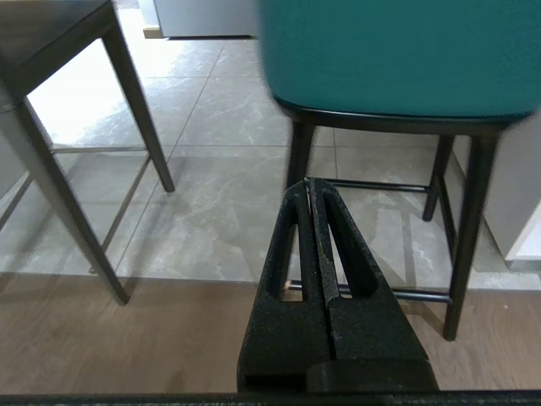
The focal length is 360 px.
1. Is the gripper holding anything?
No, its fingers are closed and appear to be empty.
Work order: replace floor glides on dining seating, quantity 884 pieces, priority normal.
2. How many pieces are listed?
884 pieces
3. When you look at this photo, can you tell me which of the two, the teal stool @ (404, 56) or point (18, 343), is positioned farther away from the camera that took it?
Point (18, 343).
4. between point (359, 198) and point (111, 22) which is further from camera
Point (359, 198).
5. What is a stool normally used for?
Sitting on
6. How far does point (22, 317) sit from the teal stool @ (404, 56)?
~98.1 centimeters.
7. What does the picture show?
A black gripper points toward a floor of grey tile and wood, with a teal seat on dark legs on the right and another piece of dark-legged furniture on the left.
